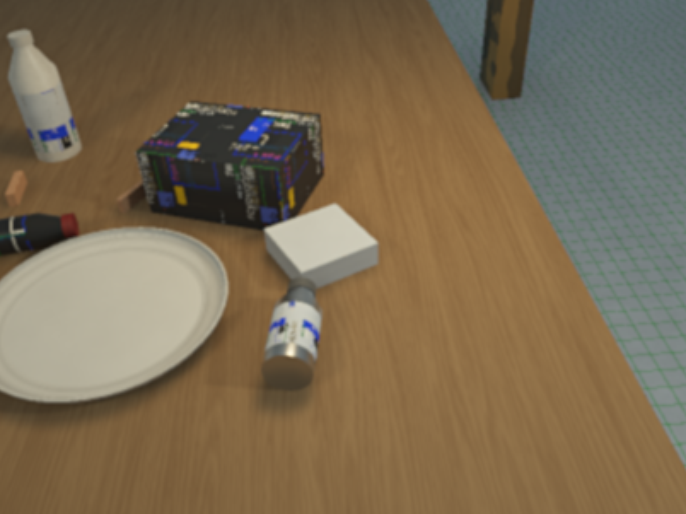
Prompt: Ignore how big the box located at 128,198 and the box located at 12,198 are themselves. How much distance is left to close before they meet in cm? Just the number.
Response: 14.9

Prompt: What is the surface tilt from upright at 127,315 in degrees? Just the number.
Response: 90

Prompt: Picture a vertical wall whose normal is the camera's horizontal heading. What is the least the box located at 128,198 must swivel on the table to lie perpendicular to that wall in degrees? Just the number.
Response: 27

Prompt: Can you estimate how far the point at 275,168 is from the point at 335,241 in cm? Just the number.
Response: 10.8

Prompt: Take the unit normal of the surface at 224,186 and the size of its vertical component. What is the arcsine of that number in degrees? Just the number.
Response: 0

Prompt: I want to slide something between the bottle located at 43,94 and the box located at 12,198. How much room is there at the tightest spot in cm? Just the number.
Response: 5.8

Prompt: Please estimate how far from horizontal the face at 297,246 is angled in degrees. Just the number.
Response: 0

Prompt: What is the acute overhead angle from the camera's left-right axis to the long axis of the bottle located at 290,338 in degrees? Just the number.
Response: 86

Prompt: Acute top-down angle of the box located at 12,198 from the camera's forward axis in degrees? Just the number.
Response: 8

